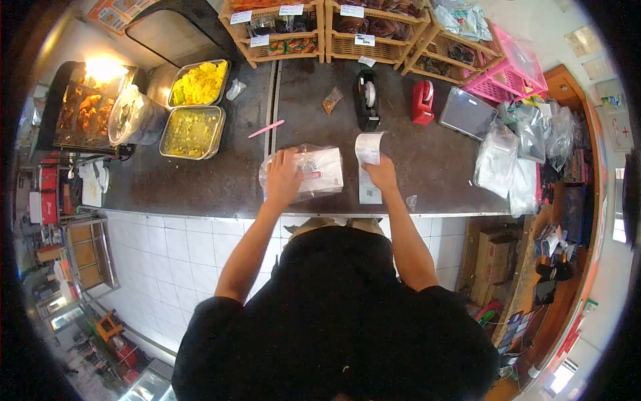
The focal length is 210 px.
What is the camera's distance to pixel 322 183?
567 mm

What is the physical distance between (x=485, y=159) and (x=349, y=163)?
60.6 centimetres

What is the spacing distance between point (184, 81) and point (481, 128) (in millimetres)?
1269

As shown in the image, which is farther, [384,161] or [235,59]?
[235,59]

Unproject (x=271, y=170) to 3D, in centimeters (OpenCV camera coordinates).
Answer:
(-13.7, -7.2, 50.1)

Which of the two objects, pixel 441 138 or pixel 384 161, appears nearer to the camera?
pixel 384 161

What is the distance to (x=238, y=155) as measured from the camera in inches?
26.94

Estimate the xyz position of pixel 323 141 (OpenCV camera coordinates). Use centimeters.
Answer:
(-1.1, -19.6, 68.7)

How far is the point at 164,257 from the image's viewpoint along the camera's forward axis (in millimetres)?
1487

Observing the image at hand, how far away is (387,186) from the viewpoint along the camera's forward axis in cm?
52.3

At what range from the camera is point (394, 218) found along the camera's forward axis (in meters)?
0.49

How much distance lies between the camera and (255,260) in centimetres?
42.0

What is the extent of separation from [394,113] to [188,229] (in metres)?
1.79

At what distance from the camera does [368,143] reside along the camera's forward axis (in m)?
0.56

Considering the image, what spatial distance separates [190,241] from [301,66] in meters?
1.67

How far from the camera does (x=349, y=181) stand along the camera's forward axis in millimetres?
697

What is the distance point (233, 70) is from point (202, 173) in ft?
1.44

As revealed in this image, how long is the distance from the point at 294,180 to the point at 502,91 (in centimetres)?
114.1

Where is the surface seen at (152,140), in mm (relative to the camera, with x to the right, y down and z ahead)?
(-771, -262, 637)

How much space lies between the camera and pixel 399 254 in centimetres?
43.8
